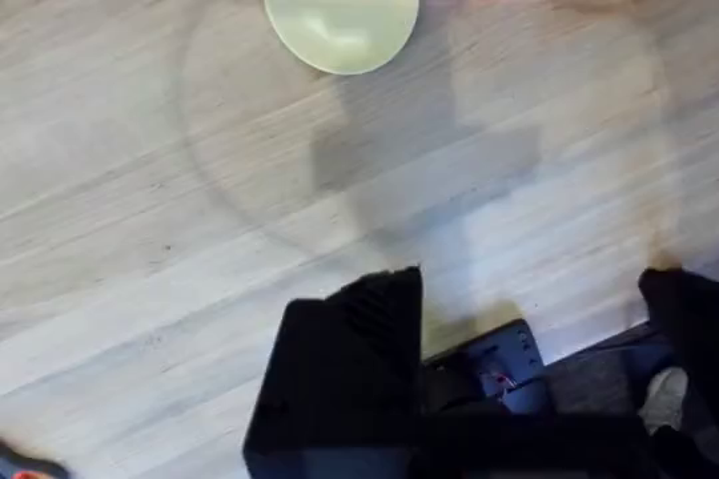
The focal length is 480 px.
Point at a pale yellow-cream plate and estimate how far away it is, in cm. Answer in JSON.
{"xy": [344, 31], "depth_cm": 37.6}
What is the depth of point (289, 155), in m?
0.41
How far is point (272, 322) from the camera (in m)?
0.46
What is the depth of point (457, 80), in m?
0.41
